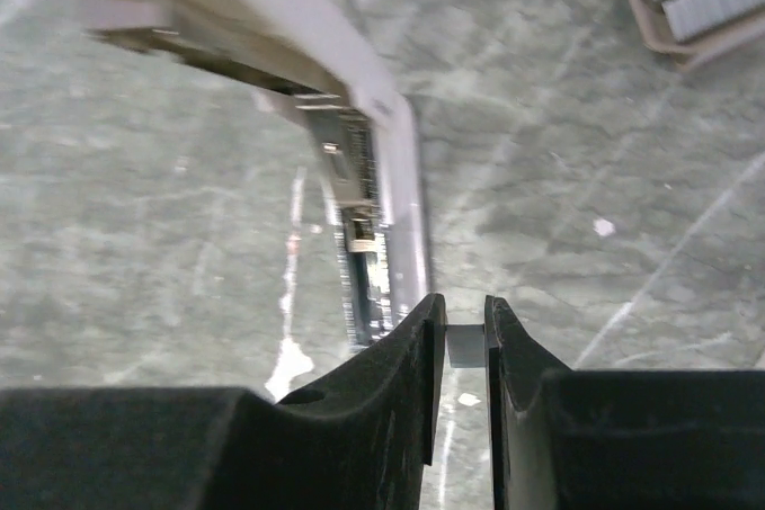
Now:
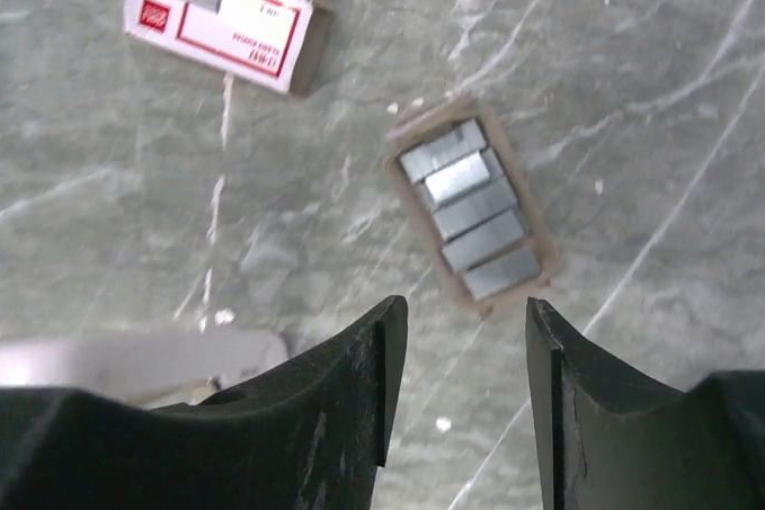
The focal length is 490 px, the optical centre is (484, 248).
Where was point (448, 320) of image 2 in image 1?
[627, 80]
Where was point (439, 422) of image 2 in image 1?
[599, 224]
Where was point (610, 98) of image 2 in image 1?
out of view
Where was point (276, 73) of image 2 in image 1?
out of view
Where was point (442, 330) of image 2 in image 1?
[616, 95]
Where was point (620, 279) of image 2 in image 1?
out of view
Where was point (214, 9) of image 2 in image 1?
out of view
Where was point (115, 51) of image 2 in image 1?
out of view
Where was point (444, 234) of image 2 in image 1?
out of view
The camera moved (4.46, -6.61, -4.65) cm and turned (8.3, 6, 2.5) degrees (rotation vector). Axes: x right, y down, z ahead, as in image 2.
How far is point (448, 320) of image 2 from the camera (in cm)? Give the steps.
In image 1: (627, 80)
Lens distortion: small
Without the rotation = (627, 80) rotated by (-8.3, -6, -2.5) degrees = (563, 154)
Shift in y = 154 - 320 = -166 px
Pixels from centre = 154 - 248 = -94 px
Depth = (focal length × move down - pixels from centre × move ahead) / shift = (490 × (-6.61) - (-94) × (-4.65)) / (-166) = (-3238.9 - 437.1) / (-166) = -3676 / (-166) = 22.1 cm
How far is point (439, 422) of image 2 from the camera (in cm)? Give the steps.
In image 1: (599, 224)
Lens distortion: small
Without the rotation = (599, 224) rotated by (-8.3, -6, -2.5) degrees = (547, 291)
Shift in y = 291 - 422 = -131 px
Pixels from centre = 291 - 248 = 43 px
Depth = (focal length × move down - pixels from centre × move ahead) / shift = (490 × (-6.61) - 43 × (-4.65)) / (-131) = (-3238.9 - (-199.95)) / (-131) = -3038.95 / (-131) = 23.2 cm
